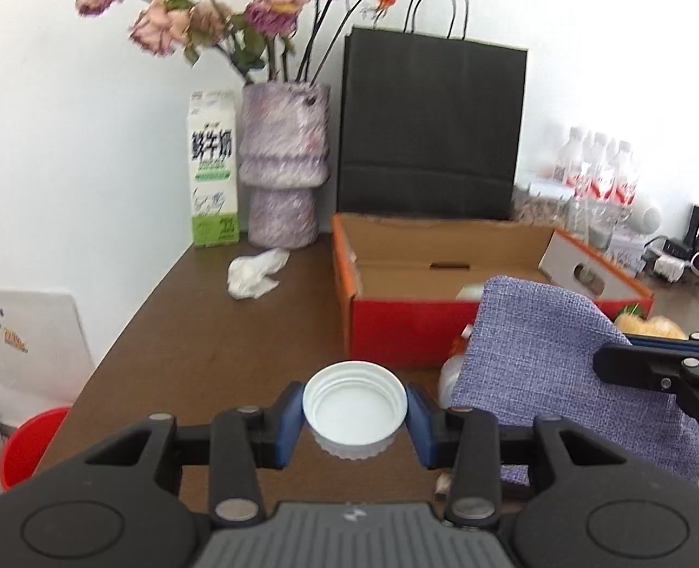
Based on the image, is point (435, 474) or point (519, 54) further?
point (519, 54)

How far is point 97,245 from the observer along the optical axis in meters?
0.69

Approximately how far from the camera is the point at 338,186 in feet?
1.83

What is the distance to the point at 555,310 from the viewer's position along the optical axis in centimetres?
18.2

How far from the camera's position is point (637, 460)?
62 mm

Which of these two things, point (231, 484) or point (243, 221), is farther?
point (243, 221)

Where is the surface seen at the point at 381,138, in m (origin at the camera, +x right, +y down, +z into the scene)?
(0.044, -0.201, 0.530)

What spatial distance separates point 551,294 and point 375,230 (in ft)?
1.16

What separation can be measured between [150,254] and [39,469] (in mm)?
557

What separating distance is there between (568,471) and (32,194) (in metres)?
0.94

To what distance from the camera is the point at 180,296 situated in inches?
17.62

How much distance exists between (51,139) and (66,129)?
0.144ft

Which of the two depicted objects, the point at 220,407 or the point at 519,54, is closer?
the point at 220,407

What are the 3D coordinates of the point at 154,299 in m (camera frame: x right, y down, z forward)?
(-0.230, 0.017, 0.438)

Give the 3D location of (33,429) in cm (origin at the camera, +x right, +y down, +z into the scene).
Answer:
(-79.2, 35.6, 73.0)

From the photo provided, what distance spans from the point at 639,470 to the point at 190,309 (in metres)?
0.43

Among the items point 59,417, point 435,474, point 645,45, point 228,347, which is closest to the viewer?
point 435,474

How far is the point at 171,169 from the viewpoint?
25.20 inches

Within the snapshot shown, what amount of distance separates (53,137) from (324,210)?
56.8cm

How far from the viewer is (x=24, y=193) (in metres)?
0.64

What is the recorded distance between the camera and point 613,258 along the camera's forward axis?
1.908 ft

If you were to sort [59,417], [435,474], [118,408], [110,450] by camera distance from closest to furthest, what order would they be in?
[110,450] < [435,474] < [118,408] < [59,417]

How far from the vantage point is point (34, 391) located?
850mm
